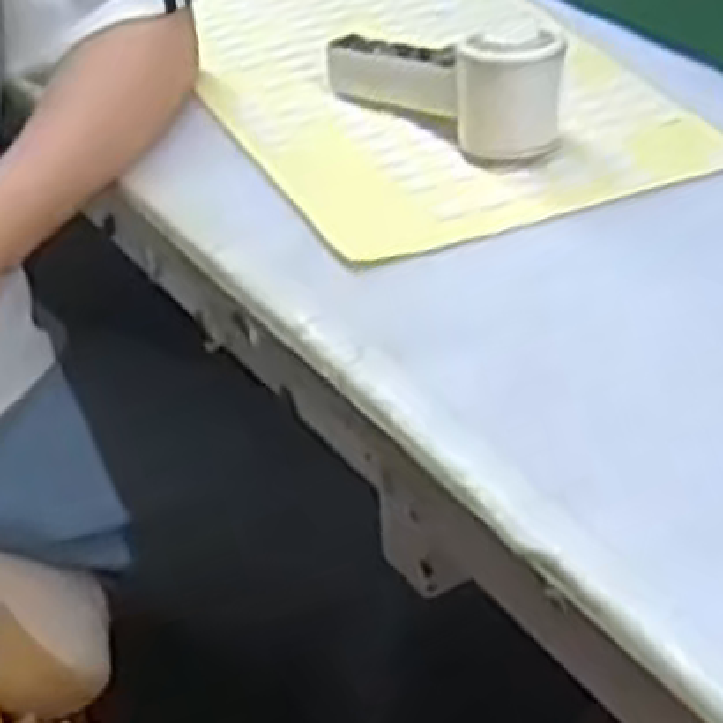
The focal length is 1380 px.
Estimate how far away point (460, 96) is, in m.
0.745
